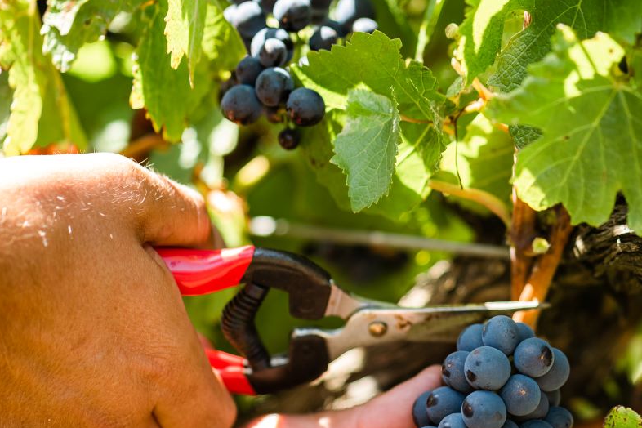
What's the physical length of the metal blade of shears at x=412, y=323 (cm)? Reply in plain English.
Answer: 8 centimetres.
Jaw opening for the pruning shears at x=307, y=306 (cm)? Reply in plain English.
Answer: roughly 5 centimetres
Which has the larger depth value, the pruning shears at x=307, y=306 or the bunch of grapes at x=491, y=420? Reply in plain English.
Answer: The farther one is the pruning shears.
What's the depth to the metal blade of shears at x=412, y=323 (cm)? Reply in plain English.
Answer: Roughly 52 centimetres.
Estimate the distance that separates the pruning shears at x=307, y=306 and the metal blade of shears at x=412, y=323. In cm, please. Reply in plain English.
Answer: approx 4 centimetres
